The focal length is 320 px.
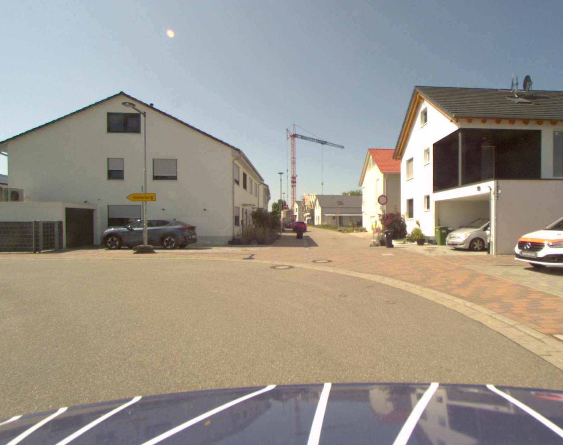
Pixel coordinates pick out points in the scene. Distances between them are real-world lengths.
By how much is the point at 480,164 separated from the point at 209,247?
16.7m

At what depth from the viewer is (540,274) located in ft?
25.0

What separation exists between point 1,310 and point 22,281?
137 inches

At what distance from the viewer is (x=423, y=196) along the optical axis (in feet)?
61.6

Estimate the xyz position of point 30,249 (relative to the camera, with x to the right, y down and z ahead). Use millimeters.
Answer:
(-11129, 1249, 16347)

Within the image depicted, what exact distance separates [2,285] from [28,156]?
570 inches

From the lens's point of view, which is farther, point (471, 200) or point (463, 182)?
point (471, 200)

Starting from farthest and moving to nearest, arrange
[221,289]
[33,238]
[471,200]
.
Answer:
[33,238]
[471,200]
[221,289]

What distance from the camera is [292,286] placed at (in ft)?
26.4

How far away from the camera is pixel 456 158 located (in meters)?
17.2

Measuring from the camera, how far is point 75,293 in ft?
27.5

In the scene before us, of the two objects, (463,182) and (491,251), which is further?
(463,182)

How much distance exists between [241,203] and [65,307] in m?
16.9

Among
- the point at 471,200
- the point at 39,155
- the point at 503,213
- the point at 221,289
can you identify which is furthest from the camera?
the point at 39,155

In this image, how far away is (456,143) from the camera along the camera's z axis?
1660 centimetres

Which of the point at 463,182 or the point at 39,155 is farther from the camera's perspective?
the point at 39,155

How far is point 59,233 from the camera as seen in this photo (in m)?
17.8

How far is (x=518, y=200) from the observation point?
1128 cm

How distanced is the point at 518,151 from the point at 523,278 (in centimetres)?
1217

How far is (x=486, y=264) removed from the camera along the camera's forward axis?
9840mm

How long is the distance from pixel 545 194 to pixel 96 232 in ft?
76.9

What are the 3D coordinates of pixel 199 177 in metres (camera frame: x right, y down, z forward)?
(-4.81, -2.75, 20.61)

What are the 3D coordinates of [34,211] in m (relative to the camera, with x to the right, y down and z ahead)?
(-12.09, -0.53, 18.08)
